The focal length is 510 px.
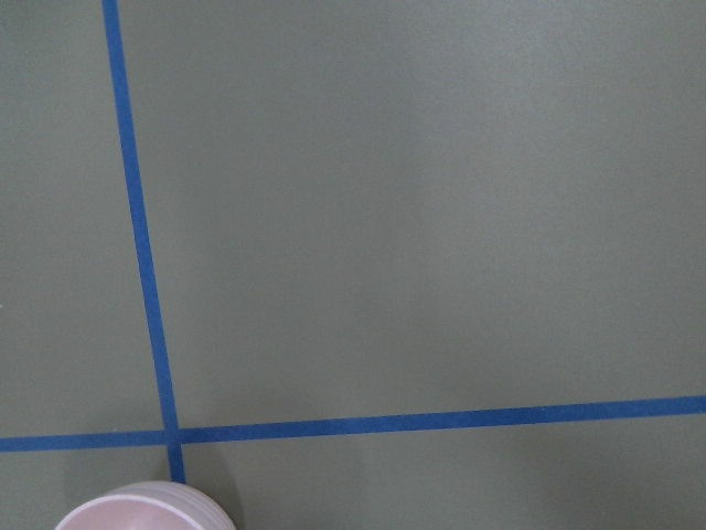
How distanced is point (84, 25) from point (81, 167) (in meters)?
0.088

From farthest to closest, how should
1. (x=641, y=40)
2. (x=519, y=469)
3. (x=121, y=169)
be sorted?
(x=121, y=169) > (x=519, y=469) > (x=641, y=40)

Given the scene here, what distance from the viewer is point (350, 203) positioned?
30.2 centimetres

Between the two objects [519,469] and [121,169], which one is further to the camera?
[121,169]

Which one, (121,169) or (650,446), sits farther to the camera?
(121,169)

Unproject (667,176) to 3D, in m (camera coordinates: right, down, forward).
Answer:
(0.171, -0.047, 0.276)

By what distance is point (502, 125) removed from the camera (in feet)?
0.940

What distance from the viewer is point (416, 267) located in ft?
0.982

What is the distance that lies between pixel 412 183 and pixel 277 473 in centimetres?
19.8

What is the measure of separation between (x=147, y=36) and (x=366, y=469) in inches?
11.75

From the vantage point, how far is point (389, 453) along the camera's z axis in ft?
1.015

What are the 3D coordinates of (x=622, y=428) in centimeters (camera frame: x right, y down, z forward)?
(15.3, 9.4, 28.9)

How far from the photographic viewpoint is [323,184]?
0.304 m

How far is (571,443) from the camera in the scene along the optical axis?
293 millimetres

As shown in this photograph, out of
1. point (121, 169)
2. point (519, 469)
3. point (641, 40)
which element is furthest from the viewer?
point (121, 169)

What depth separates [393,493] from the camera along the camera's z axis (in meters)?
0.311

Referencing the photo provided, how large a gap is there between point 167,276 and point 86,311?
0.062 meters

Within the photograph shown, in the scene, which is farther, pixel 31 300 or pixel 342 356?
pixel 31 300

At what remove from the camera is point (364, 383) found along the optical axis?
309 millimetres

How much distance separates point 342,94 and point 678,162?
0.621 ft

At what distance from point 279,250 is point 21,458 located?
234 millimetres

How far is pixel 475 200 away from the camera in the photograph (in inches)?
11.48

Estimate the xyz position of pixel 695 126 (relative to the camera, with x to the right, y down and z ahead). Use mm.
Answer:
(184, -73, 272)
